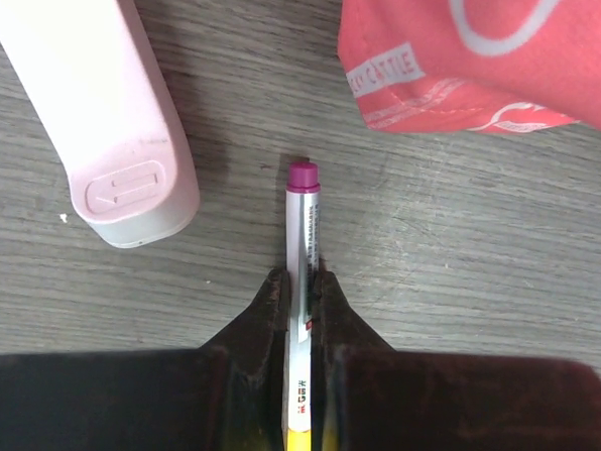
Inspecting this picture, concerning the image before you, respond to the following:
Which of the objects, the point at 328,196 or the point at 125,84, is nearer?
the point at 125,84

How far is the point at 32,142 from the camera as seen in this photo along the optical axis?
0.127 metres

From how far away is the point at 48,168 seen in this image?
0.425ft

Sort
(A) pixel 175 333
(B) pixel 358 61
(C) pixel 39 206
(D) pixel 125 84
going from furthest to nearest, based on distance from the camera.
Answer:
(A) pixel 175 333
(C) pixel 39 206
(D) pixel 125 84
(B) pixel 358 61

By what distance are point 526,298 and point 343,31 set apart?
5.07 inches

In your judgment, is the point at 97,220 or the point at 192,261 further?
the point at 192,261

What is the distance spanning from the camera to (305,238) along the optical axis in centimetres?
13.5

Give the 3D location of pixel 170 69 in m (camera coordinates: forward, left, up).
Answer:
(0.124, 0.037, 0.044)

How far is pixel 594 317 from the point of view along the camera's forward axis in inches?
6.75

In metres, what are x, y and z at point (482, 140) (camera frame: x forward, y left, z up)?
(0.141, -0.059, 0.028)

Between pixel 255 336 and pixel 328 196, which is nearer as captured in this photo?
pixel 255 336

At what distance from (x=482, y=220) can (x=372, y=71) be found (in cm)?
9.3

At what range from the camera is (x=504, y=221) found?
152 mm

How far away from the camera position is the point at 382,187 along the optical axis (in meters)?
0.143

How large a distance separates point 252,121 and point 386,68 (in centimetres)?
6.7

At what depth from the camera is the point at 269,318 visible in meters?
0.098

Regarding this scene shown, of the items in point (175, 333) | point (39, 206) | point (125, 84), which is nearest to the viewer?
point (125, 84)

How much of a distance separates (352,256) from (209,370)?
0.389 ft

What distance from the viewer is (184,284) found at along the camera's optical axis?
0.483 feet

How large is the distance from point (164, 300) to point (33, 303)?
0.139 ft

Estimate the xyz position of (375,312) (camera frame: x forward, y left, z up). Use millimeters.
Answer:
(159, -28, -32)

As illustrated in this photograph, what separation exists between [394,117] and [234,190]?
2.57 inches

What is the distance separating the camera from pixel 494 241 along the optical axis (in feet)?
0.507
